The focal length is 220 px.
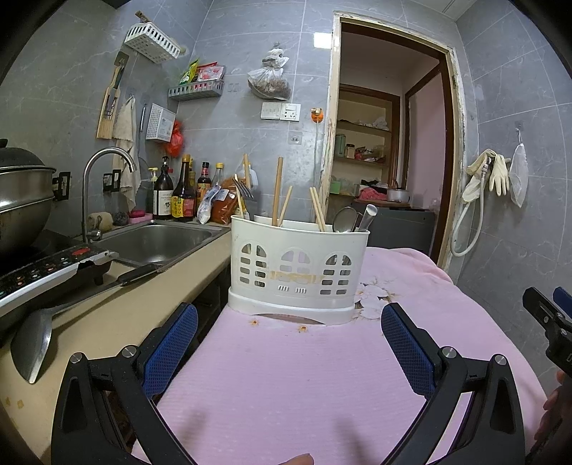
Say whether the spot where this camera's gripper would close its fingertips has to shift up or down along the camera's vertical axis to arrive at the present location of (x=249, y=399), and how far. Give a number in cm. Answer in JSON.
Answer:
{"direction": "down", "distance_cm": 10.2}

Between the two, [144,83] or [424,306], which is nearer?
[424,306]

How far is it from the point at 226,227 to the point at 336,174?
1711 mm

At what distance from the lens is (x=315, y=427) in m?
0.128

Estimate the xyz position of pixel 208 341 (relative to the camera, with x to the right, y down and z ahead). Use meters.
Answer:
(-0.091, 0.115, 0.223)

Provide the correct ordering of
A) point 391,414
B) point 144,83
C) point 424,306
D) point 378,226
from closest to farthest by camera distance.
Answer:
1. point 391,414
2. point 424,306
3. point 144,83
4. point 378,226

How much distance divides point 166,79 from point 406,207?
1.587 metres

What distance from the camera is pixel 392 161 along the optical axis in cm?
195.2

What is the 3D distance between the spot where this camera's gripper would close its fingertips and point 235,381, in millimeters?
115

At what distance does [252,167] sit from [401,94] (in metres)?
2.051

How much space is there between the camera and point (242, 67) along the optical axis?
802mm

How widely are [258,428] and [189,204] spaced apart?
0.805 m

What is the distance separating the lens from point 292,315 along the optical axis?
282 mm

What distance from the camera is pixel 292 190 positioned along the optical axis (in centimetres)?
93.5

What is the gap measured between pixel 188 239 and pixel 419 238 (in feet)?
4.505

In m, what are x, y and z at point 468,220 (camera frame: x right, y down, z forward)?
(0.958, -0.108, 0.860)

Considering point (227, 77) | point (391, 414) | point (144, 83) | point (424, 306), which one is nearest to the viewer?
point (391, 414)

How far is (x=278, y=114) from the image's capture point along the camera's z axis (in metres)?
0.850

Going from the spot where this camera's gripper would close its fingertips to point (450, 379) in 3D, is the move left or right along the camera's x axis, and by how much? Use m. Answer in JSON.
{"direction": "right", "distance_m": 0.054}

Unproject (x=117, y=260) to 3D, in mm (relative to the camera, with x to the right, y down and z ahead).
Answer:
(-358, 41, 360)

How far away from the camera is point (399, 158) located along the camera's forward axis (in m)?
1.906

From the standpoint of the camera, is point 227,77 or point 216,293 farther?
point 227,77

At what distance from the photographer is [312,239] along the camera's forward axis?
25.8 cm

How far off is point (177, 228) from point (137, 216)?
193mm

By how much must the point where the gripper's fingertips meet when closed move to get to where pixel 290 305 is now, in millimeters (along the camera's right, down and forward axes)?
(5, 49, 149)

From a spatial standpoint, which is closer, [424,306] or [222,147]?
[424,306]

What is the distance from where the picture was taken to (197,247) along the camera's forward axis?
50.8cm
